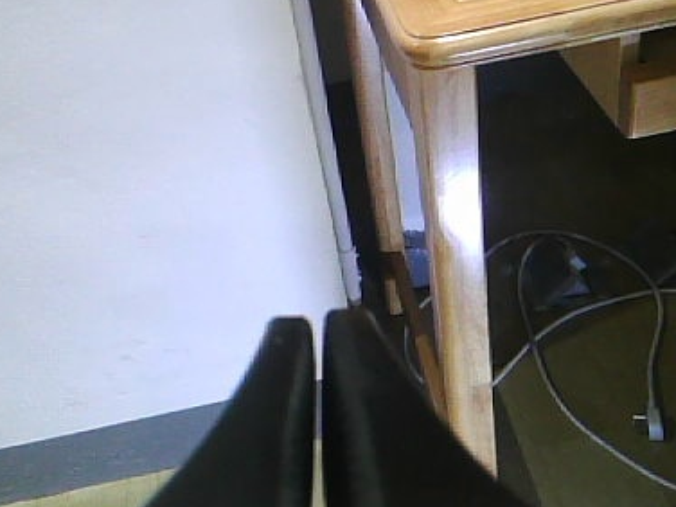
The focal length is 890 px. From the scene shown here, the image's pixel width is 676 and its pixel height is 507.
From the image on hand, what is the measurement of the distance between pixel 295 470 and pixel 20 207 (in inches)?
36.33

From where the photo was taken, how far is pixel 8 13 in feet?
2.612

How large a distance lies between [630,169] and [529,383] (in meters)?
0.523

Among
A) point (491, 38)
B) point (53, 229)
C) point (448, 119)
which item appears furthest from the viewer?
point (53, 229)

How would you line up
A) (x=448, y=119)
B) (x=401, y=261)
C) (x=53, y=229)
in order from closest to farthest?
1. (x=448, y=119)
2. (x=53, y=229)
3. (x=401, y=261)

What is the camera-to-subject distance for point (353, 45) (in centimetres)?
111.0

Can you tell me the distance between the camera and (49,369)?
1.106 metres

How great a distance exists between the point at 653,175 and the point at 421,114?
3.648 ft

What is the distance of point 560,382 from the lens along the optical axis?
130.5cm

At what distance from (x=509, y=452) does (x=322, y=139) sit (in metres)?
0.530

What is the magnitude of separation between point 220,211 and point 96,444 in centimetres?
41.5

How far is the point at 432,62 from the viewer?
1.828 feet

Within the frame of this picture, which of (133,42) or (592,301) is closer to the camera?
(133,42)

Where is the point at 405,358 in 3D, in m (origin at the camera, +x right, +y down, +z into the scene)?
(0.093, 0.143, 1.256)

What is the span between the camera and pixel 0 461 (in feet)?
3.934

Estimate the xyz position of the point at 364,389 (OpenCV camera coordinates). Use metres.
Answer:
(0.003, 0.014, 0.098)

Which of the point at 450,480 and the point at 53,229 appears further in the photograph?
the point at 53,229

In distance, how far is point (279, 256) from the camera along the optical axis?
1042 mm

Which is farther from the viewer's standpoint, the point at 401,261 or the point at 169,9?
the point at 401,261

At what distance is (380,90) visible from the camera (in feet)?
3.776

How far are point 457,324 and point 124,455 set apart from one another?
0.643m

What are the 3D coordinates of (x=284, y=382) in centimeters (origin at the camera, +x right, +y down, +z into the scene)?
(-0.6, 1.4, 9.9)

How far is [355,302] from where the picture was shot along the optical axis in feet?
3.724
